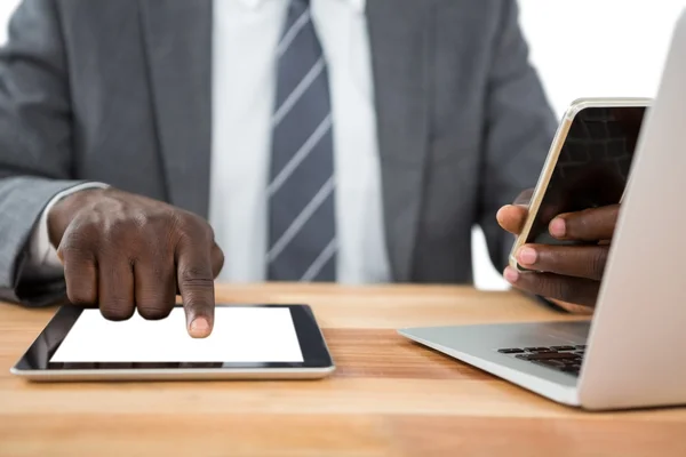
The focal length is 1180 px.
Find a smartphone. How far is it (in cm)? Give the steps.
Location: (583, 165)
Edges: (512, 265), (631, 98)
Size in the image = √((631 - 512)² + (265 - 98)²) = 205 px
Real size ≈ 15.5 cm
Distance from the camera = focal length × real size / size in the image = 1180 × 15.5 / 205 = 89.2 cm
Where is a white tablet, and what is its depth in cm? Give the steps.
Location: (177, 350)
Edges: (20, 359), (324, 343)
Size in the image = √((324 - 20)² + (359 - 343)²) = 304 px
Real size ≈ 21.8 cm
Distance from the camera = focal length × real size / size in the image = 1180 × 21.8 / 304 = 84.6 cm
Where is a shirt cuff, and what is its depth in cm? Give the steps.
Location: (42, 237)
Edges: (31, 265), (79, 184)
Size in the image = √((79 - 31)² + (265 - 184)²) = 94 px
Real size ≈ 8.6 cm
Distance from the camera = focal length × real size / size in the image = 1180 × 8.6 / 94 = 108.0 cm
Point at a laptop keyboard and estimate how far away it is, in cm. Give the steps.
Location: (550, 357)
Edges: (497, 351), (582, 360)
Size in the image = √((582 - 497)² + (360 - 351)²) = 85 px
Real size ≈ 6.1 cm
Distance from the camera = focal length × real size / size in the image = 1180 × 6.1 / 85 = 84.7 cm
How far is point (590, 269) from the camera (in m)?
0.946
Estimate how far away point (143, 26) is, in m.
1.402
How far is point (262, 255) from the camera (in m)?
1.462
